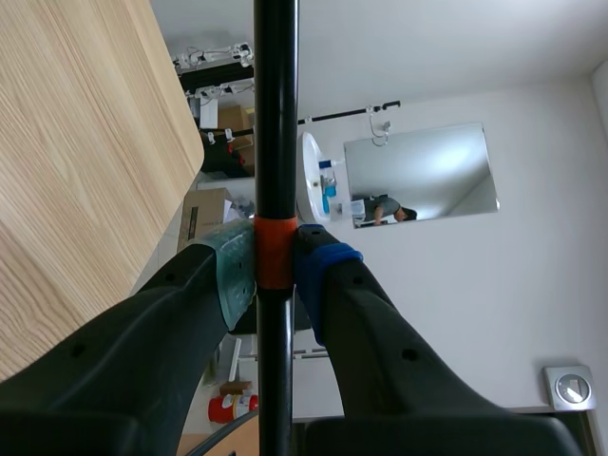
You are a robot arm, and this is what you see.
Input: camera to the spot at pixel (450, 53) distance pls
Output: 2015 mm or so.
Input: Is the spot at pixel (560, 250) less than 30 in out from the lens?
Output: No
